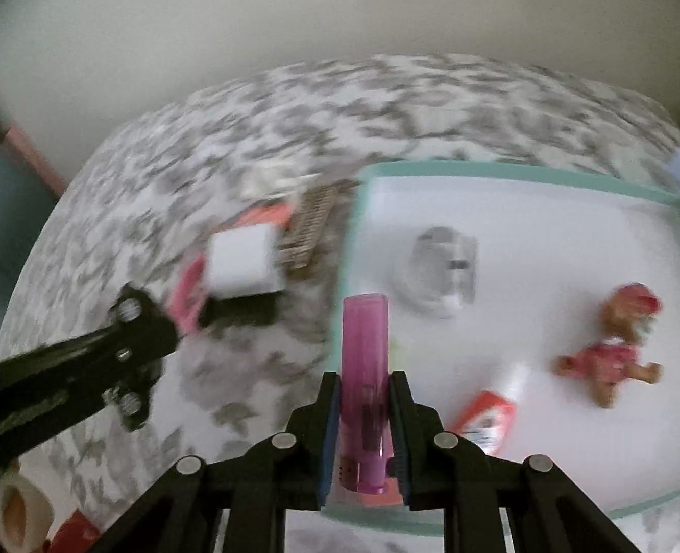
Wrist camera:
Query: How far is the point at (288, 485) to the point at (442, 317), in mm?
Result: 144 mm.
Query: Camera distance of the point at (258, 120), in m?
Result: 0.372 m.
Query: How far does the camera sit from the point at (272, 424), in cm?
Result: 18.1 cm.
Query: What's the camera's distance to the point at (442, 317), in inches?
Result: 7.2 in.
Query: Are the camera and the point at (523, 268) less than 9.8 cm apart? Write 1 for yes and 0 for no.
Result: 0
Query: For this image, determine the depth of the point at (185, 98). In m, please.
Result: 0.545 m.
